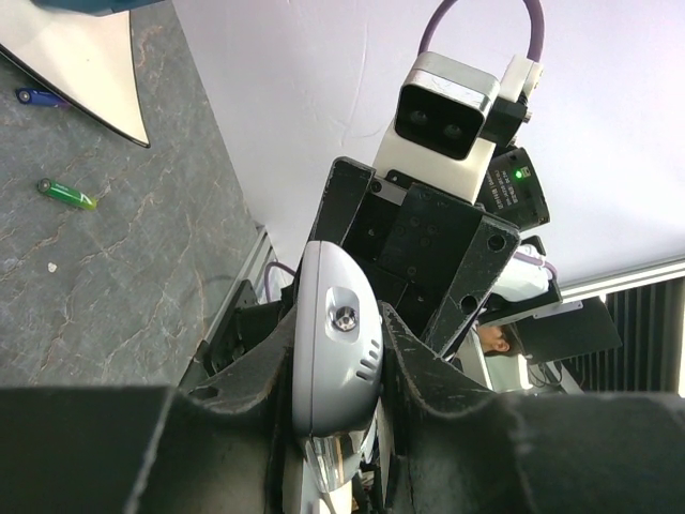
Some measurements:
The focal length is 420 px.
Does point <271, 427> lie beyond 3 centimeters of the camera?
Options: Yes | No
Yes
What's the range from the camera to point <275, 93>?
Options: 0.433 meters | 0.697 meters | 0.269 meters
0.697 meters
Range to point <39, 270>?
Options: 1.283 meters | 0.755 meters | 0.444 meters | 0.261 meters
0.261 meters
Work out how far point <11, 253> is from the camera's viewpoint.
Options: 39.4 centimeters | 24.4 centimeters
24.4 centimeters
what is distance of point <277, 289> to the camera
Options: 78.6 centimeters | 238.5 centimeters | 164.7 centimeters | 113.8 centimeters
78.6 centimeters
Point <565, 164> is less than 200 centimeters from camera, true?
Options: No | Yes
Yes
